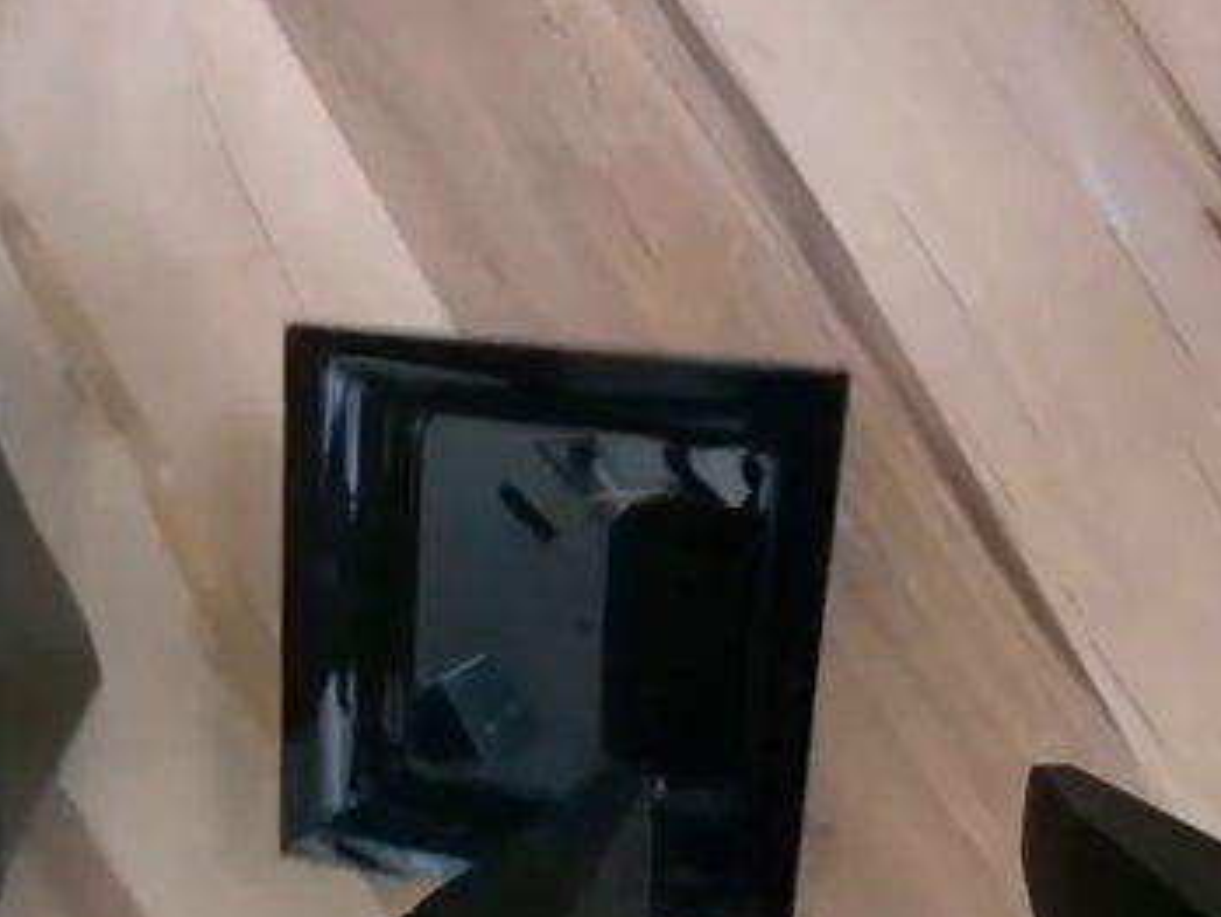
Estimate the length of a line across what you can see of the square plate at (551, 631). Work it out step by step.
Physical span ≈ 6.2 cm
Edges: (286, 616), (815, 661)
Span in pixels = sqrt((815 - 286)^2 + (661 - 616)^2) = 531 px
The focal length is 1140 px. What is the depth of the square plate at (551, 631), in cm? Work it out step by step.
Depth = focal length * physical span / span in pixels = 1140 * 6.2 / 531 = 13.3 cm
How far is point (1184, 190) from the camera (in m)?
0.12
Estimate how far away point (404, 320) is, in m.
0.14
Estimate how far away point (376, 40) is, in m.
0.13
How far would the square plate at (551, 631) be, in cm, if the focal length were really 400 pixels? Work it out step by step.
Depth = focal length * physical span / span in pixels = 400 * 6.2 / 531 = 4.7 cm
